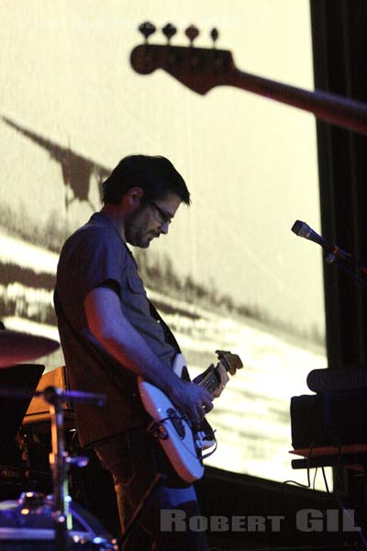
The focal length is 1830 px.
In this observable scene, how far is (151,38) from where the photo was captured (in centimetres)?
838

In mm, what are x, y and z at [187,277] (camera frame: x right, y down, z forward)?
(20, 11, 8728)

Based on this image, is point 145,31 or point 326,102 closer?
point 145,31

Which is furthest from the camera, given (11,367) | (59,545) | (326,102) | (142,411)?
(326,102)

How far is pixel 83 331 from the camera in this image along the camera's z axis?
15.8 feet

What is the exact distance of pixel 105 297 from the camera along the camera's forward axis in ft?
15.4

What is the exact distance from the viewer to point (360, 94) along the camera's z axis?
423 inches

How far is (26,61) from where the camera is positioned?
7760mm

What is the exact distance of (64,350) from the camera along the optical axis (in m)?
4.95

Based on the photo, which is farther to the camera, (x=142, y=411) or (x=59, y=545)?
(x=142, y=411)

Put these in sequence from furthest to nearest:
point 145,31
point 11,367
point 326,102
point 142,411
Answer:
point 326,102
point 145,31
point 11,367
point 142,411

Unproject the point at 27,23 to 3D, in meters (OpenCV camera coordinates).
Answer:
(-0.66, -1.08, 7.81)

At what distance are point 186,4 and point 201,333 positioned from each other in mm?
1733

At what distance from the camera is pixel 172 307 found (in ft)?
27.7

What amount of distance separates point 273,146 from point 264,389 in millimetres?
1483

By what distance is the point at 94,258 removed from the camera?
15.8 feet

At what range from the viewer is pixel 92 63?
8214mm

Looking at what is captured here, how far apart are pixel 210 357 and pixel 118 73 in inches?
55.5

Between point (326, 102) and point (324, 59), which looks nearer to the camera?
point (326, 102)

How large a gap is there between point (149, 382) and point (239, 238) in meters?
4.87

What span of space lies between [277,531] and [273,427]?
1.85 ft

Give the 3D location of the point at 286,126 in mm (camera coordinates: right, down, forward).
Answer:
(580, -837, 10271)

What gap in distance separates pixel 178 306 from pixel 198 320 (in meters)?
0.20
